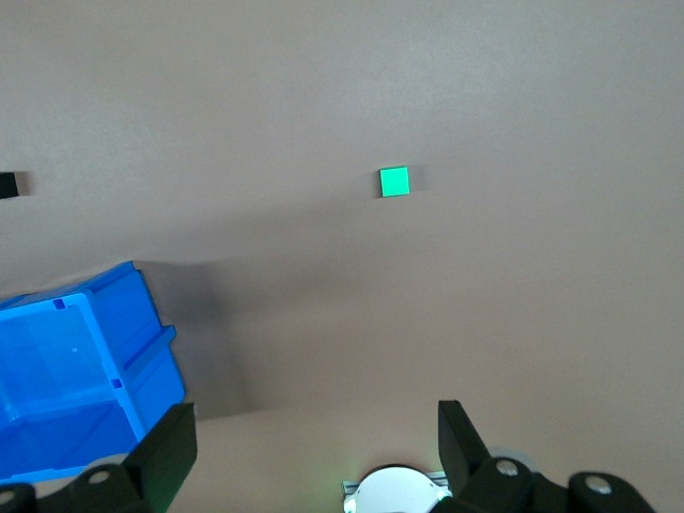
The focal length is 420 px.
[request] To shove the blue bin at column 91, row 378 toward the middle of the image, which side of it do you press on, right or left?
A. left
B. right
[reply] A.
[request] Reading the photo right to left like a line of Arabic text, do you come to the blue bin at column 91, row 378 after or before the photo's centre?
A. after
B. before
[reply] A.
